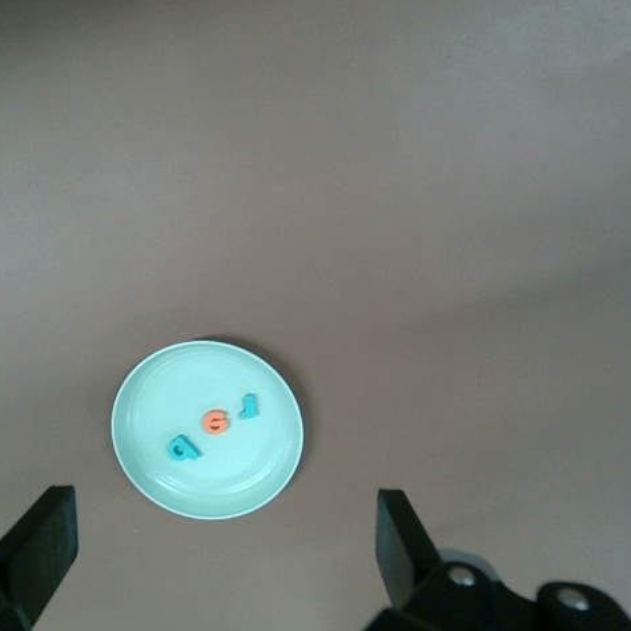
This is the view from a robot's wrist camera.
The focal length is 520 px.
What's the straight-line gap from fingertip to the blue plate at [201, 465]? 16.3 inches
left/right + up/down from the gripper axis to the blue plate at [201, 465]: left: 2.2 inches, down: 5.9 inches
